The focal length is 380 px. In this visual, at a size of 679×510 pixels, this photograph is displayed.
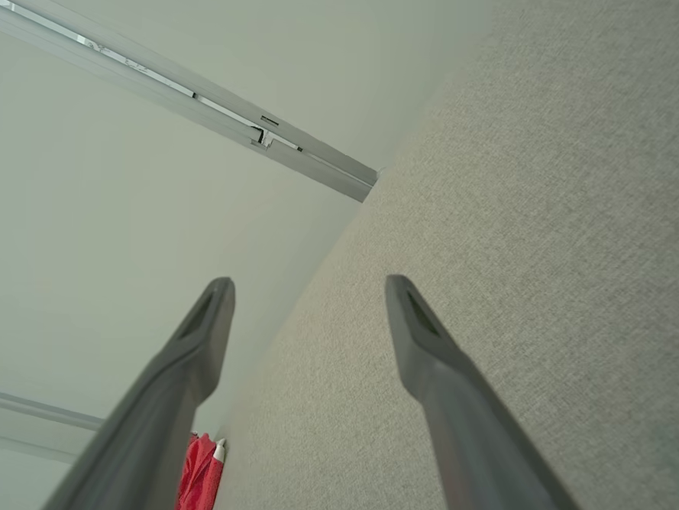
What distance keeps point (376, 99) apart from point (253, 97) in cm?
18.4

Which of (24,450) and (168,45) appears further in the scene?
(24,450)

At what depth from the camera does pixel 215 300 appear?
98mm

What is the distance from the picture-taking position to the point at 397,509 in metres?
0.23

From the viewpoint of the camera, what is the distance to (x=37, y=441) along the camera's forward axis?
0.83 meters

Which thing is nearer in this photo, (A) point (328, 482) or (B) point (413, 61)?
(A) point (328, 482)

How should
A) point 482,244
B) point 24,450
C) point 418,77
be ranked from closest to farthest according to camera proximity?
point 482,244 < point 418,77 < point 24,450

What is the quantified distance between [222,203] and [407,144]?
0.36 metres

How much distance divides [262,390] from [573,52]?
18.44 inches

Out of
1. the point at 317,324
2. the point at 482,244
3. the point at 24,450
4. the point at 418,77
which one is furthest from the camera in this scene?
the point at 24,450

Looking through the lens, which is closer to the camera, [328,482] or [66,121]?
[328,482]

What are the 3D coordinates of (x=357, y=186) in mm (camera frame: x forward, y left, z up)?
(638, -28, 114)

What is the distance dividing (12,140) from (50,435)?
0.73 meters

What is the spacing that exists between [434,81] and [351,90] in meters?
0.12

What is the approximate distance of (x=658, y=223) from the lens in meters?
0.17

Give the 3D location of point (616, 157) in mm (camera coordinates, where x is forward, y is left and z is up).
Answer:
(195, -134, 47)

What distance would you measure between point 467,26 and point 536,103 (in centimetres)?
34.4

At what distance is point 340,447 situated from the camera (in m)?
0.29

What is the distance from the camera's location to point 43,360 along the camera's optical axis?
29.59 inches

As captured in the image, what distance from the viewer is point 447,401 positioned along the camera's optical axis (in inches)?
3.00

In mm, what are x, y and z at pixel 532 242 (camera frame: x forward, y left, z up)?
(216, -104, 6)

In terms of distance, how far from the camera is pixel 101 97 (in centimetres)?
53.1

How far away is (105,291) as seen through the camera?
0.69m
